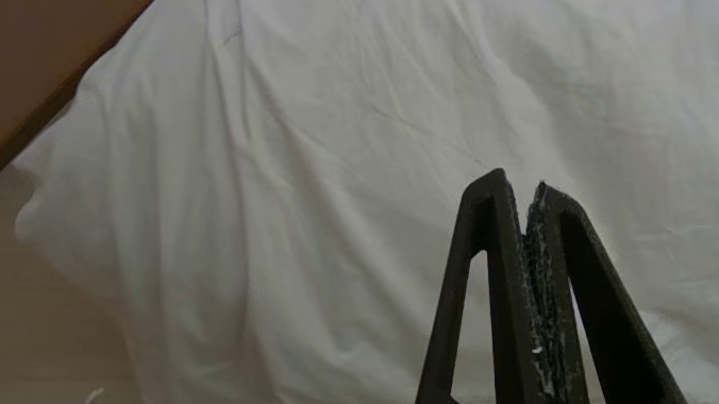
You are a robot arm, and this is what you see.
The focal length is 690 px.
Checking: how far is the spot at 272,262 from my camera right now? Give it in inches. Approx. 26.2 in.
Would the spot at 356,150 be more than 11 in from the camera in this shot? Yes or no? Yes.
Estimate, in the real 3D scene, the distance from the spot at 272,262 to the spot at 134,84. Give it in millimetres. Approx. 211 mm.
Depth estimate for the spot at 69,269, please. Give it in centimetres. Approx. 80.4 cm.
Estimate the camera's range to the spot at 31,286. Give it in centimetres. Approx. 126.9 cm.
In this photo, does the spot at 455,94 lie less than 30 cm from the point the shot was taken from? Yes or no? No.
